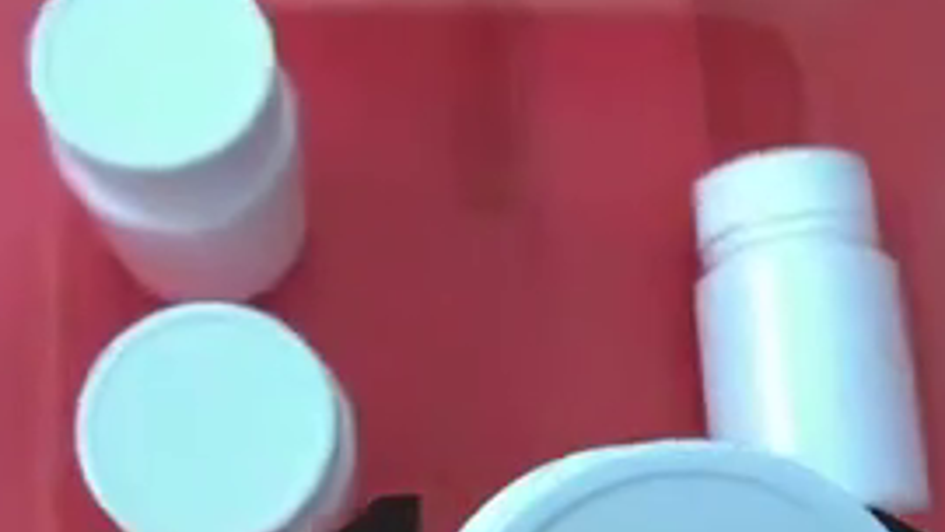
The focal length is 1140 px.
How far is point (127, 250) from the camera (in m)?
0.202
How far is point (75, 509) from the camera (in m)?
0.223
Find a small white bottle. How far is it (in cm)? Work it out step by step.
Pixel: (803, 323)
Edge pixels: (700, 351), (905, 322)
Apparent size = sqrt((905 - 700)^2 + (351 - 322)^2) = 207 px
Real size: about 3.9 cm
Depth = focal length * real size / apparent size = 1140 * 3.9 / 207 = 21.5 cm
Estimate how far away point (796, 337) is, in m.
0.210
